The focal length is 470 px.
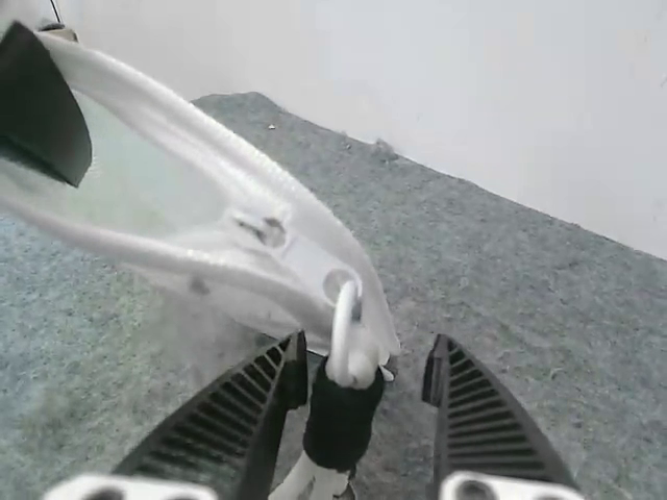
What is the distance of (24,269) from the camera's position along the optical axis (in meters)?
0.35

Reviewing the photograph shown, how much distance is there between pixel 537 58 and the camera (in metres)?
0.36

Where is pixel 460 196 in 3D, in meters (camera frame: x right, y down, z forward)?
(0.103, -0.048, 0.413)

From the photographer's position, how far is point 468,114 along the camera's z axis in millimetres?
427

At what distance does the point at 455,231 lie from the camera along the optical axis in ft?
1.22

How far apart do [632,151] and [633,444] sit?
22.2 centimetres

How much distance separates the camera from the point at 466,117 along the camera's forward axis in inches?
16.88

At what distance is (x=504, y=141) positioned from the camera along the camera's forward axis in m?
0.42

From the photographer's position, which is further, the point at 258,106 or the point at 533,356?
the point at 258,106

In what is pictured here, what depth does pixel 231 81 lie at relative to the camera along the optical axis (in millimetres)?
623

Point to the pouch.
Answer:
(157, 199)

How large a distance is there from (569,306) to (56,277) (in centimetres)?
35.6

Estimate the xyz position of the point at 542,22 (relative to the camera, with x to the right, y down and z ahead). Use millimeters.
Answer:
(148, -169, 350)

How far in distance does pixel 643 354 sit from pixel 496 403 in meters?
0.23

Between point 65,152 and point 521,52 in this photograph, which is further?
point 521,52

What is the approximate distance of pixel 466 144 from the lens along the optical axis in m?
0.44

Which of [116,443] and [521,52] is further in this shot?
[521,52]

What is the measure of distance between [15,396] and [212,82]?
50.2cm

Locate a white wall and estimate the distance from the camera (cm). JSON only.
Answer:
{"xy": [469, 84], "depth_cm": 41.2}
